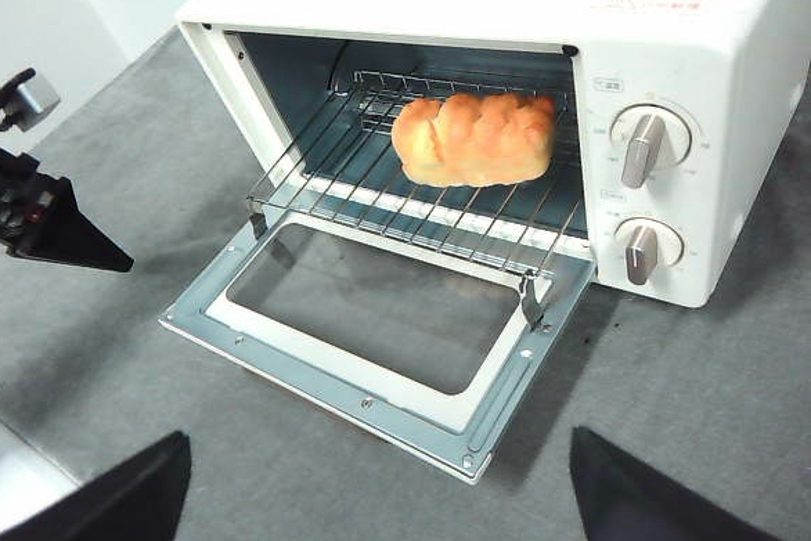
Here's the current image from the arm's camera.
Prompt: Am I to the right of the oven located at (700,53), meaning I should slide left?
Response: No.

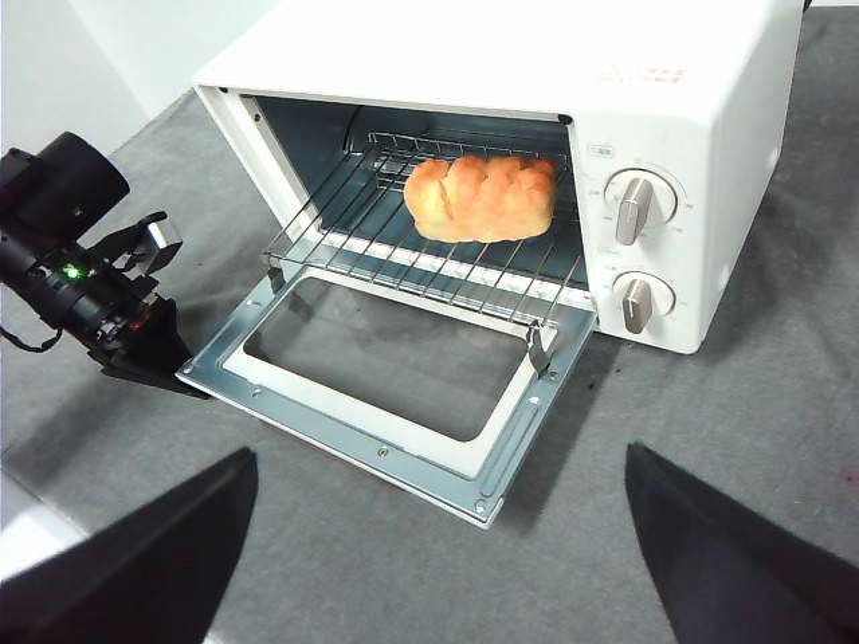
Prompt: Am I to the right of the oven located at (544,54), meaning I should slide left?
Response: No.

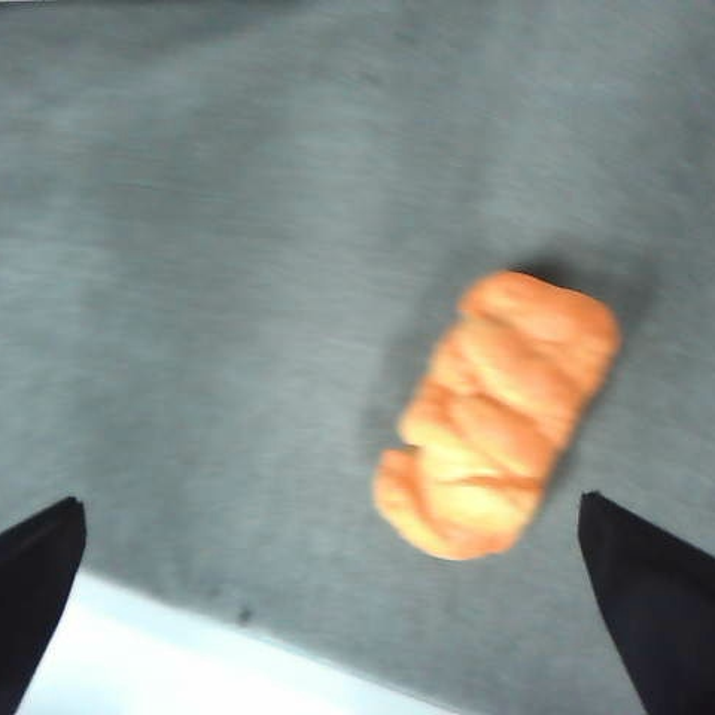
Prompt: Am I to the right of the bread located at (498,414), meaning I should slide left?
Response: No.

